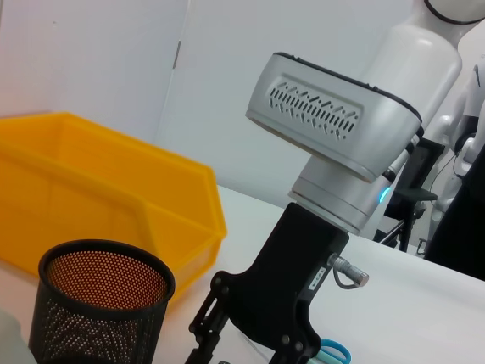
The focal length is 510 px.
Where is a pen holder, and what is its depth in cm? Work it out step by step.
Location: (103, 332)
Opposite edges: (32, 318), (158, 334)
Span in the image = √((158 − 32)² + (334 − 318)²) = 127 px
Real span ≈ 7.6 cm
Distance from the camera = focal length × real span ÷ span in the image = 510 × 7.6 ÷ 127 = 30.5 cm
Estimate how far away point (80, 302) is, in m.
0.283
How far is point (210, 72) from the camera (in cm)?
81.9
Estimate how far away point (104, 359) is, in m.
0.299
